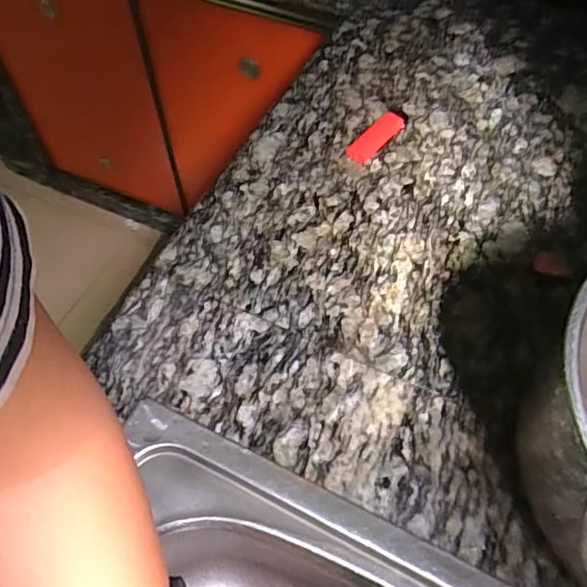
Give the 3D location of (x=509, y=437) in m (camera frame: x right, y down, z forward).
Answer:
(0.153, 0.102, 0.392)

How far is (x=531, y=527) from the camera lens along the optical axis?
1.188 feet

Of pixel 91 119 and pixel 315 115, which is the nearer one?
pixel 315 115

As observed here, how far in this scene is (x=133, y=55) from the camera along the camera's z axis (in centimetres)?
106.0

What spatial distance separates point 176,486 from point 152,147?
3.386ft

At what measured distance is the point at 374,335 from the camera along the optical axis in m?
0.44

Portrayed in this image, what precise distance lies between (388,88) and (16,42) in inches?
35.55

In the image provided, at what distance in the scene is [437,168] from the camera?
533 mm

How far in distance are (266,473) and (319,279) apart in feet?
0.55

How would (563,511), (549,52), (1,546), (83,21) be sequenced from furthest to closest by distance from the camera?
(83,21) → (549,52) → (563,511) → (1,546)

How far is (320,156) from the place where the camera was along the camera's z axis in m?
0.55

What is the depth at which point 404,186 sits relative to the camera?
524 mm

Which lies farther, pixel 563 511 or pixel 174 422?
pixel 174 422

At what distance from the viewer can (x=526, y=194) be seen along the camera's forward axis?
1.683 ft

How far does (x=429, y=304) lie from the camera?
45.5cm

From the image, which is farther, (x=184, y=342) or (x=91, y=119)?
(x=91, y=119)

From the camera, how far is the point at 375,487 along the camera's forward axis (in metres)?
0.38

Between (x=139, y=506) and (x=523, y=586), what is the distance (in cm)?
24.9

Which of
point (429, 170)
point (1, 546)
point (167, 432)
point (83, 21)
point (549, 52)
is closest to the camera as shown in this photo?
point (1, 546)

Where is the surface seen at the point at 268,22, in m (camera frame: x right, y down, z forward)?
(-0.036, -0.389, 0.788)

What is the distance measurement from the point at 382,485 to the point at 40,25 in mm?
1090

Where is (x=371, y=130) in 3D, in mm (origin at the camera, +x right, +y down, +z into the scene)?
(79, -165, 557)

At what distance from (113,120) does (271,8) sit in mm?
608
